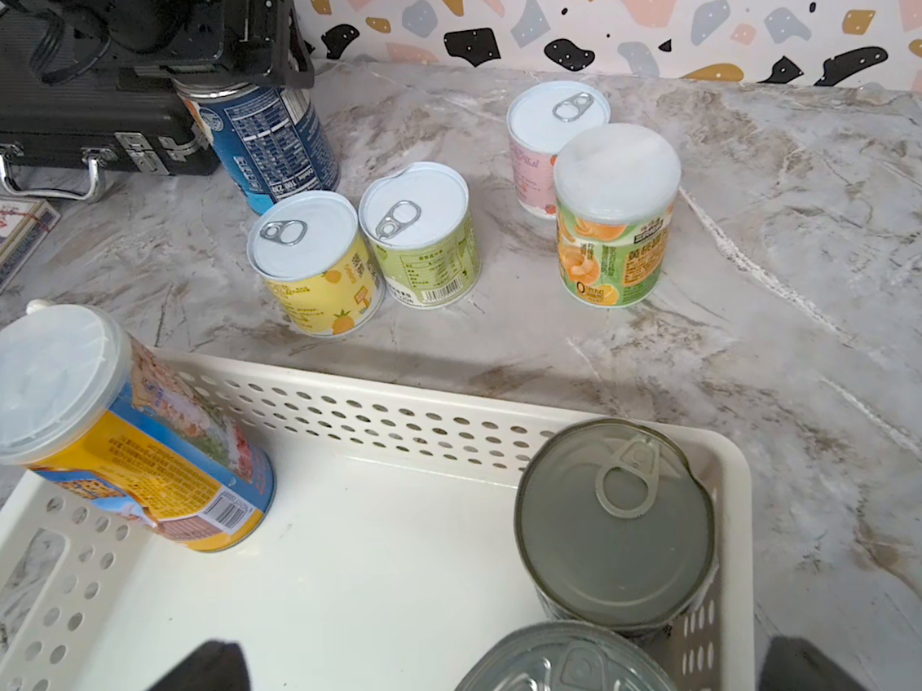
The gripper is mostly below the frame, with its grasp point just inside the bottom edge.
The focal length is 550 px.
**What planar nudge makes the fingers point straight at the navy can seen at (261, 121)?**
left by 0.179 meters and up by 0.051 meters

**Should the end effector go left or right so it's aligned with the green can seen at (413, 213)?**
left

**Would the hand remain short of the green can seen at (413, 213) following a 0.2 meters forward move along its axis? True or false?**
true

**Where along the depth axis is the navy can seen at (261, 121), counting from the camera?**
0.392 meters

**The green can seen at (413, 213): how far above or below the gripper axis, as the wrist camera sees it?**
up by 0.003 meters

